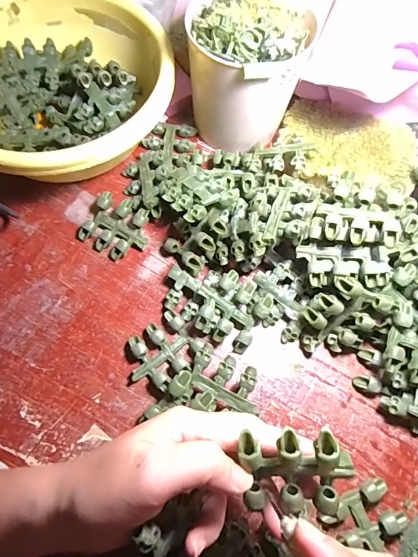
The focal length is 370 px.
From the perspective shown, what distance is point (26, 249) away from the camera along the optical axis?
0.354m

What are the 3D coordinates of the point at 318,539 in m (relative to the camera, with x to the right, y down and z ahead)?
(0.051, 0.122, 0.187)

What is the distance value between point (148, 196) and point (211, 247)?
0.083 meters

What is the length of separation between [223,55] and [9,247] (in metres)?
0.263

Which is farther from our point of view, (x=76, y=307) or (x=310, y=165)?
(x=310, y=165)

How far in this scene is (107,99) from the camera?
0.364 m

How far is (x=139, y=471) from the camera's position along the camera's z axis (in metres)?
0.190

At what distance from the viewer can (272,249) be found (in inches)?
13.66

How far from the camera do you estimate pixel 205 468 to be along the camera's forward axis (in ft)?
0.644

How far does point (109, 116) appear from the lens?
14.07 inches

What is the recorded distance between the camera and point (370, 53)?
30.6cm

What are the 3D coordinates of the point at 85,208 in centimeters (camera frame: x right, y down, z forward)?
(-12.7, -7.2, 37.3)

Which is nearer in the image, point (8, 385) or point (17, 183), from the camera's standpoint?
point (8, 385)

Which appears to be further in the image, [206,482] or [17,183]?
[17,183]

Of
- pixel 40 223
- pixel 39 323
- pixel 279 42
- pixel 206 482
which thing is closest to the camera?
pixel 206 482

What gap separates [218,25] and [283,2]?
69 millimetres

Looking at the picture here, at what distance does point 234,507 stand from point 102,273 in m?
0.220

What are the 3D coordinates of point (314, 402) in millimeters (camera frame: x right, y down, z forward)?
(87, 102, 325)

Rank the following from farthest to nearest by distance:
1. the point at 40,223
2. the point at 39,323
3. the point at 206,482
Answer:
the point at 40,223 → the point at 39,323 → the point at 206,482

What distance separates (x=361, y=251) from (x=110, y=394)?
23.9 centimetres

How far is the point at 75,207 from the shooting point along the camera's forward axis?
374 millimetres

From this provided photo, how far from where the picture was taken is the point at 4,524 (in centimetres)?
20.8

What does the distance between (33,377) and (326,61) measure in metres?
0.369
